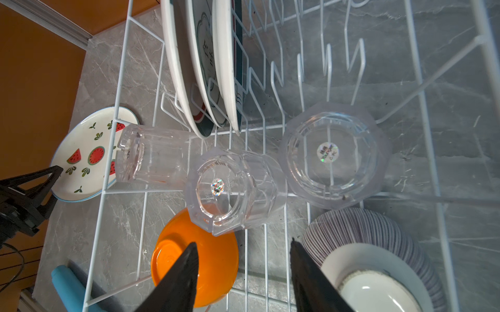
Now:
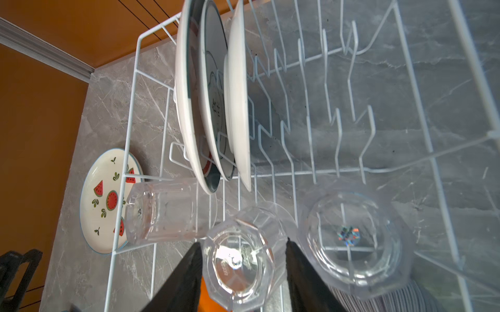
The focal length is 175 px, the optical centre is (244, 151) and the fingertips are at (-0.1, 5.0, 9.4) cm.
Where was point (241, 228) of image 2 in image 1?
[226, 156]
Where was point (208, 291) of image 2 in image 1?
[190, 216]
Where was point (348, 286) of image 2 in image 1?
[323, 200]
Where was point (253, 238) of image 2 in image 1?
[236, 165]
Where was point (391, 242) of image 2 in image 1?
[369, 153]
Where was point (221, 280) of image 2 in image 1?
[203, 206]
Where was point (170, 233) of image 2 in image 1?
[159, 177]
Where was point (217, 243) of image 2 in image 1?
[202, 172]
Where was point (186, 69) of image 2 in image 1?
out of view
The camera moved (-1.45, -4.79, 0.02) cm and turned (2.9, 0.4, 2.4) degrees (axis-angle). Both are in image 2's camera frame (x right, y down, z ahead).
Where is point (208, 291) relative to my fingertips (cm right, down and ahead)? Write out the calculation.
In image 1: (190, 216)
Lens distortion: small
Without the rotation = (190, 216) rotated by (-2.9, -0.4, -2.4) degrees = (191, 229)
Parallax in y = 229 - 291 = -62 px
Pixels from centre = 229 - 151 = 78 px
Depth = (focal length * move down - pixels from centre * move ahead) / parallax = (175 * (-4.79) - 78 * 0.02) / (-62) = (-838.25 - 1.56) / (-62) = -839.81 / (-62) = 13.5 cm
Right of the camera: about -2.7 cm
Down from the camera: about 10.1 cm
Offset = (right, down, depth) - fingertips = (-2.7, 10.1, 13.5) - (-0.1, 5.0, 9.4) = (-2.6, 5.1, 4.1) cm
Would closing now pinch that exact spot? no
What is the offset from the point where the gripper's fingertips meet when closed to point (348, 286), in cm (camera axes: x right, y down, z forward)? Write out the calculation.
In image 1: (323, 200)
Lens distortion: small
Without the rotation = (323, 200) rotated by (-2.9, -0.4, -2.4) degrees = (325, 206)
Parallax in y = 206 - 286 = -80 px
Pixels from centre = 206 - 151 = 55 px
Depth = (focal length * move down - pixels from centre * move ahead) / parallax = (175 * (-4.79) - 55 * 0.02) / (-80) = (-838.25 - 1.1) / (-80) = -839.35 / (-80) = 10.5 cm
Right of the camera: about 6.3 cm
Down from the camera: about 7.6 cm
Offset = (right, down, depth) - fingertips = (6.3, 7.6, 10.5) - (-0.1, 5.0, 9.4) = (6.4, 2.6, 1.1) cm
Would closing now pinch that exact spot? no
